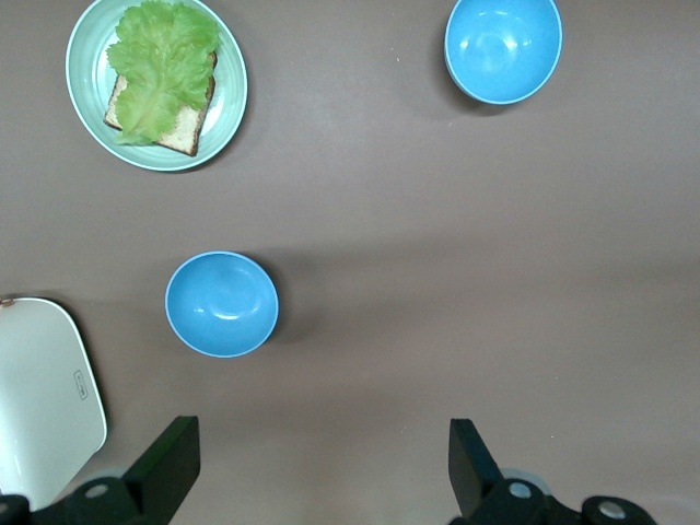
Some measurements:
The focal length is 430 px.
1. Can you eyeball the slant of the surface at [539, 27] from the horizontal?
42 deg
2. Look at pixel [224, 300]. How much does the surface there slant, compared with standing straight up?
87 deg
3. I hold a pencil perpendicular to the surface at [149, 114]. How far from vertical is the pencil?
17 deg
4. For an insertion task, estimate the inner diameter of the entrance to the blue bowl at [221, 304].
0.119 m
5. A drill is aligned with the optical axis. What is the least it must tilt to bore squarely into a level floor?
13 deg
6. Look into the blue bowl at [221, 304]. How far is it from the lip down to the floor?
0.041 m
